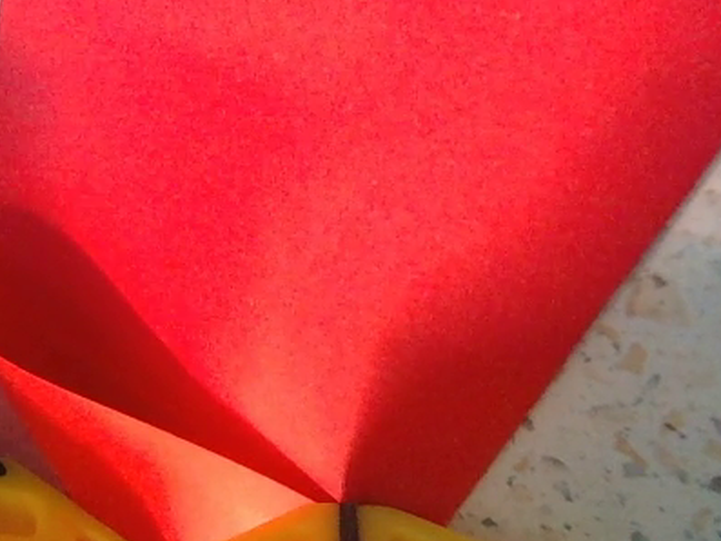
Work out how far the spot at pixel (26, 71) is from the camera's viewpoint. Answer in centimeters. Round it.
roughly 11 centimeters
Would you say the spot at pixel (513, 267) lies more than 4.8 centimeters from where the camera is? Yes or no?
yes
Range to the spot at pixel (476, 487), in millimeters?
roughly 83 millimeters
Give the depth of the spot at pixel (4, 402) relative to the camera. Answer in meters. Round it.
roughly 0.13 meters
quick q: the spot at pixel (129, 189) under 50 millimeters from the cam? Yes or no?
no
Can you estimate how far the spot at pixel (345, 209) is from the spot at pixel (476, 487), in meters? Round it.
roughly 0.04 meters
